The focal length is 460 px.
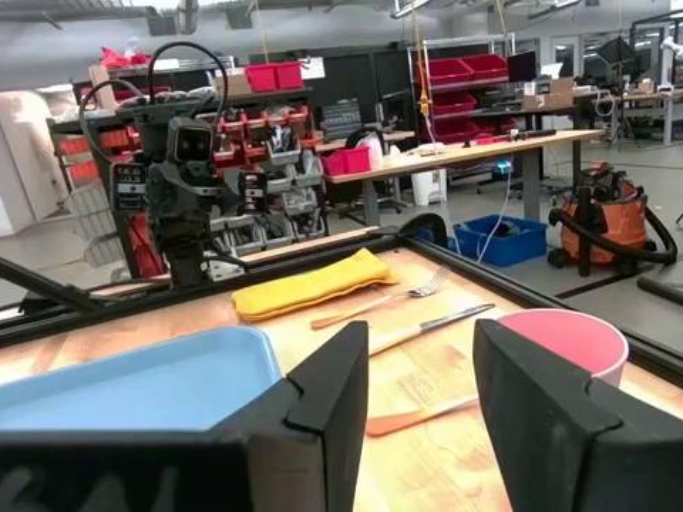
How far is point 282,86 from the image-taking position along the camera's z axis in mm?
2230

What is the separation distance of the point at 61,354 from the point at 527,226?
9.046 ft

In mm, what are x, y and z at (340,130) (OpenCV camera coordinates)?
(1, -1153, 4222)

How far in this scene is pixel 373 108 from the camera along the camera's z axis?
15.084 feet

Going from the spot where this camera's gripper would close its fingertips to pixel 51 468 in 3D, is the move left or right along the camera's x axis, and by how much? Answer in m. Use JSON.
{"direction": "left", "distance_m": 0.041}

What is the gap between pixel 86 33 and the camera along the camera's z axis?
4954 millimetres

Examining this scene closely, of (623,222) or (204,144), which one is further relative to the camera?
(623,222)

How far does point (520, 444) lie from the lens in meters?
0.078

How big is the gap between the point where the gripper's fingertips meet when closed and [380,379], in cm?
33.2

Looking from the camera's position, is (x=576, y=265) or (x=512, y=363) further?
(x=576, y=265)

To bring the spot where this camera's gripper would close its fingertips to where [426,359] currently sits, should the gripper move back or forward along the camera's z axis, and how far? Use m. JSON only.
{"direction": "forward", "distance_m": 0.339}

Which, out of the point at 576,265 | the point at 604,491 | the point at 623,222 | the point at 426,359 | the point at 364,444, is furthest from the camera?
the point at 576,265

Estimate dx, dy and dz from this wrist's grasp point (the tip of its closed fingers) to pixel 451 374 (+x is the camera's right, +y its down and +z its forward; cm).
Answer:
(8.3, 9.0, 30.5)

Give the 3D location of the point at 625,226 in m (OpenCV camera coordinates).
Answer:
(1.529, -0.157, 2.354)

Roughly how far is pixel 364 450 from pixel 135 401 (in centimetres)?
24.9

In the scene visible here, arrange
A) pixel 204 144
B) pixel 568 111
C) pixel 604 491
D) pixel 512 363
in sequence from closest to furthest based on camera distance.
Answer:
pixel 604 491 < pixel 512 363 < pixel 204 144 < pixel 568 111

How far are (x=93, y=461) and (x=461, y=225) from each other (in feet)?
10.213

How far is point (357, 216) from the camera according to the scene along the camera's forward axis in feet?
12.008

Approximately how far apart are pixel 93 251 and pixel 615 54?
5.502 m

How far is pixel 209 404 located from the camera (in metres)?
0.432

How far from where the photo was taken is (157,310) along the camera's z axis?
2.279ft

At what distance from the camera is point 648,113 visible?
5201 mm

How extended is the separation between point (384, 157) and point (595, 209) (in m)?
1.196

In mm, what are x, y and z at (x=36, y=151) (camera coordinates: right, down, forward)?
(-3181, -1094, 5003)

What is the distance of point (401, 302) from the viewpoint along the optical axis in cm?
58.5

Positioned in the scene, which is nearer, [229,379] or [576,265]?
[229,379]

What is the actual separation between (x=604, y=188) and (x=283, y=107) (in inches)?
68.74
